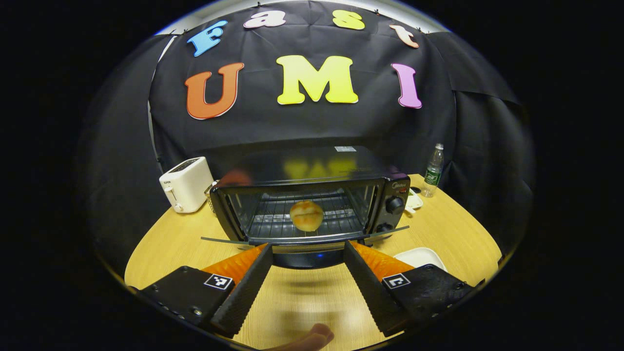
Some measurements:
Which would the camera see as farther away: the white toaster or the spot at pixel 387,262? Reply in plain English. Answer: Comparing the spot at pixel 387,262 and the white toaster, the more distant object is the white toaster.
Please tell me the depth of the spot at pixel 322,116 as seen from the camera. Reply in plain English. Answer: The spot at pixel 322,116 has a depth from the camera of 21.7 inches.
Find the round golden bun and give the pixel. Answer: 306,215
Please tell me whether the black electric oven seen at 312,165 or the spot at pixel 238,265 is farther from the camera. Reply in plain English. Answer: Of the black electric oven seen at 312,165 and the spot at pixel 238,265, the camera is farther from the black electric oven seen at 312,165.
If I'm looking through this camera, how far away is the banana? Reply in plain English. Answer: I don't see the banana anywhere in the frame.
What depth would a depth sensor at the camera report for the spot at pixel 221,223? Reply in plain English. Answer: The distance from the camera to the spot at pixel 221,223 comes out to 9.0 inches.
